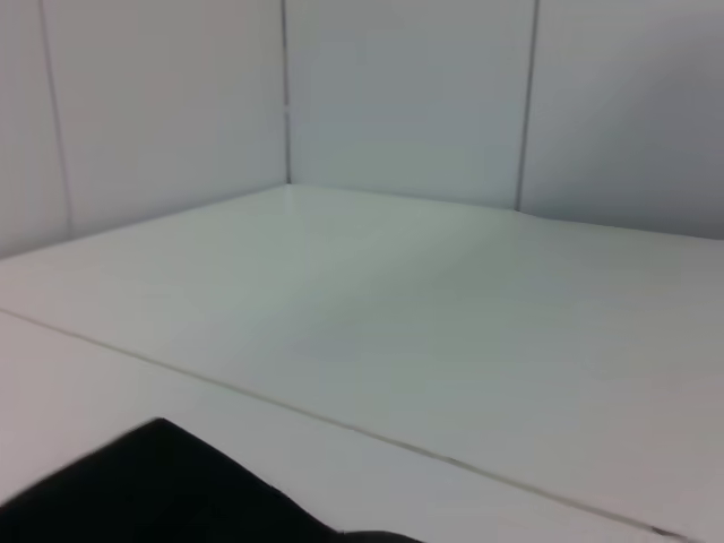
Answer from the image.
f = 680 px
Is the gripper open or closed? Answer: I can't tell, because no pair of fingers or jaws is clearly visible.
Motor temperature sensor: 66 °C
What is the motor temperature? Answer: 66 °C
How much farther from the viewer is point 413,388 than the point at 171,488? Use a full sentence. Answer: Relative to the point at 171,488, point 413,388 is further back by 0.111 m.
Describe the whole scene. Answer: A plain white surface meets pale upright panels at a corner, with thin dark seams between the panels. A thin line also runs diagonally across the white surface. A black shape enters from the bottom left, and nothing else is clearly visible.
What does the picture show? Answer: It shows a bare white surface bordered by pale upright panels, with a black shape at the bottom left.
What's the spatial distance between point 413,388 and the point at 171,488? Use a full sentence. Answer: The 3D distance between point 413,388 and the point at 171,488 comes to 0.178 m.
